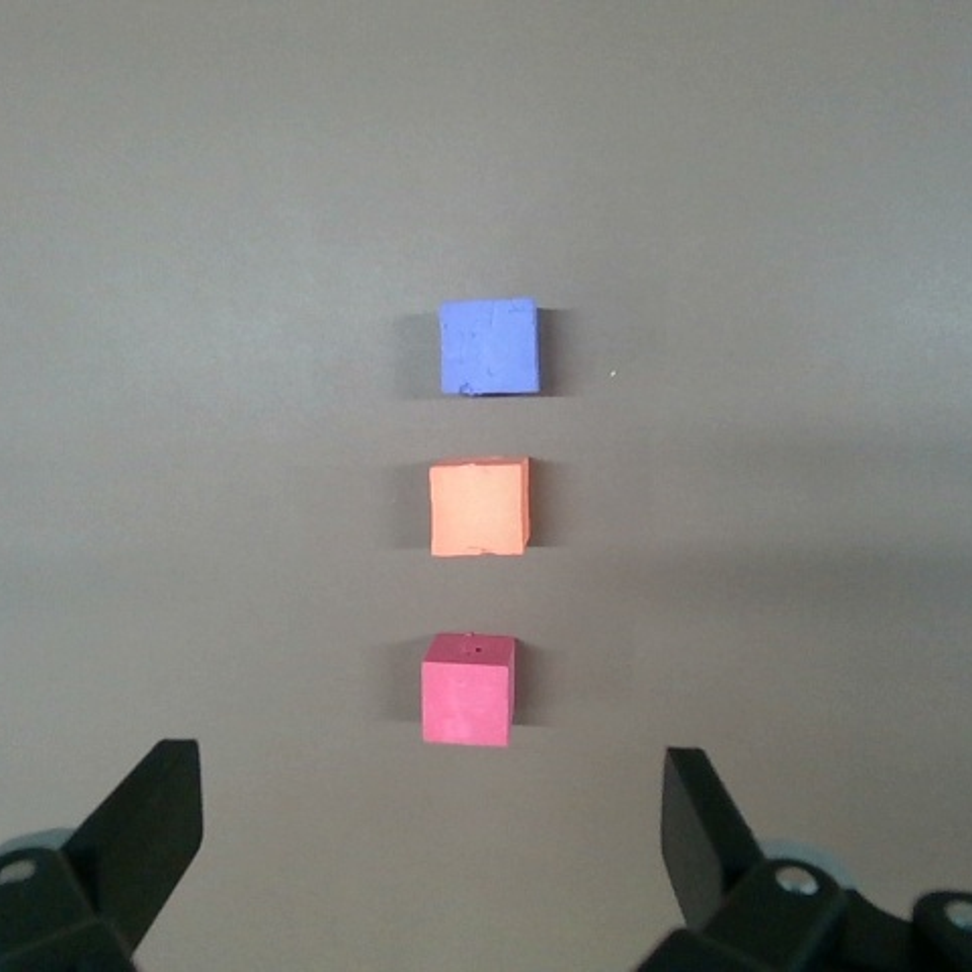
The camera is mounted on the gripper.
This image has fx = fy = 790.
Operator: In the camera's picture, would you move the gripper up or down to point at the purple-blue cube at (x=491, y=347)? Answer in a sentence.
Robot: It has to go up to point at the purple-blue cube at (x=491, y=347).
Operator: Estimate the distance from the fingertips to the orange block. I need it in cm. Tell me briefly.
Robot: Something like 35.8 cm.
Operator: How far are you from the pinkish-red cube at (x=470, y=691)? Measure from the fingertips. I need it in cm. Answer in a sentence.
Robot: Distance is 38.3 cm.
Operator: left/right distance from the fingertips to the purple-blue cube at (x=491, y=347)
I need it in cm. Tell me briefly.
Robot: Something like 1.5 cm right.
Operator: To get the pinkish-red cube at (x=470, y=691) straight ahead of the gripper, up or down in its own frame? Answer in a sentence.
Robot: In the gripper's frame, pointing straight at the pinkish-red cube at (x=470, y=691) requires the gripper to move down.
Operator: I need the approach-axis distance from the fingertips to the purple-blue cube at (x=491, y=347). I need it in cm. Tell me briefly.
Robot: Close to 35.2 cm.
